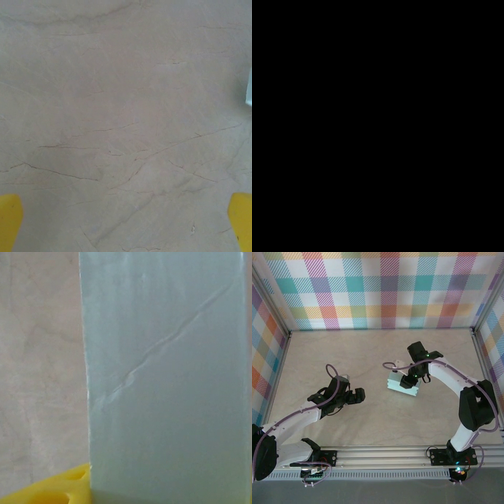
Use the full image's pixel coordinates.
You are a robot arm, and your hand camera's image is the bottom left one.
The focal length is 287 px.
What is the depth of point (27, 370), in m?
0.188
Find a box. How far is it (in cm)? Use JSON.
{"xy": [164, 363], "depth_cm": 7.1}
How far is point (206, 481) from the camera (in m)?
0.072
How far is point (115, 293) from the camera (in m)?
0.071
